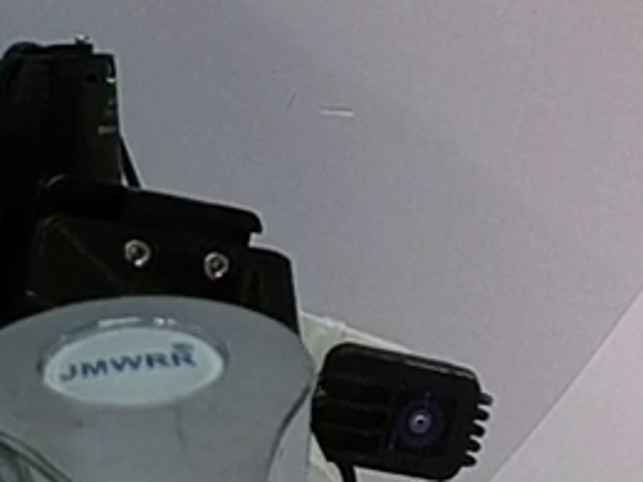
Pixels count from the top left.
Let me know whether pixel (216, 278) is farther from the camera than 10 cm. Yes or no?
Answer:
Yes.
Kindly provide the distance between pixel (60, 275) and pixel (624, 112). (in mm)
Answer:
Straight line: 642 mm.
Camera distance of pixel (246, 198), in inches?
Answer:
The depth is 25.5 in.
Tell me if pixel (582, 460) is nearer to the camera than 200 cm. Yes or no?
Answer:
Yes.
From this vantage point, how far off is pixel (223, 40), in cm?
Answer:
Roughly 59.7 cm.
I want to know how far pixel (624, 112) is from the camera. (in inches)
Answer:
It's roughly 28.6 in from the lens.
